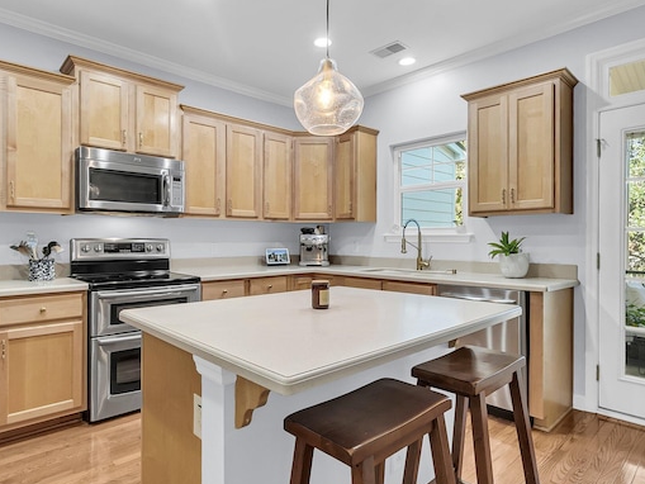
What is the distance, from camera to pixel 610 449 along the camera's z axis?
2540mm

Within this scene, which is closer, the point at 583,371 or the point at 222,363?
the point at 222,363

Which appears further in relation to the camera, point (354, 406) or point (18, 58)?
point (18, 58)

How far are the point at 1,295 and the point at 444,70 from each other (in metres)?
3.88

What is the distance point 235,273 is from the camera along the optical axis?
140 inches

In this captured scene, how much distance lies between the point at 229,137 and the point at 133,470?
2799 mm

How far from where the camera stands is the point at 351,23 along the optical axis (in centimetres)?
311

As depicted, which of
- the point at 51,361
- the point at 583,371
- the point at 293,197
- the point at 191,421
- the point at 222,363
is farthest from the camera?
the point at 293,197

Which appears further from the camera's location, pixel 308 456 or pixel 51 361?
pixel 51 361

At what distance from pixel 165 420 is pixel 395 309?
1.04 m

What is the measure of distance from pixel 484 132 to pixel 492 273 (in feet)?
3.80

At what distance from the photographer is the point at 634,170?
2.96 m

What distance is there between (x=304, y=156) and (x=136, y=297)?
91.9 inches

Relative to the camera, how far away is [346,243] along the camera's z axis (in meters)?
4.81

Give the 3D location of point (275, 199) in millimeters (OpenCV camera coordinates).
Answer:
(-486, -435, 4257)

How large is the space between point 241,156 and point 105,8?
1591 millimetres

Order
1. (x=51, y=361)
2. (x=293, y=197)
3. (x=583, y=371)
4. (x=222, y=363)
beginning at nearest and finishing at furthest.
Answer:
(x=222, y=363) < (x=51, y=361) < (x=583, y=371) < (x=293, y=197)

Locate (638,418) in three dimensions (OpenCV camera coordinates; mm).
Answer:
(2065, 1163, 2889)

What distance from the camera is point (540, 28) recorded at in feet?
10.8

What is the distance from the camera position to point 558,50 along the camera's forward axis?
3.29 meters

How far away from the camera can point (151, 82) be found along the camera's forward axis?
10.5 ft

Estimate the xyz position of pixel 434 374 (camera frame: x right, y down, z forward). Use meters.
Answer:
(0.41, 0.49, 1.57)

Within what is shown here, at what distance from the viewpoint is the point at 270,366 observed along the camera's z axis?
3.25 ft
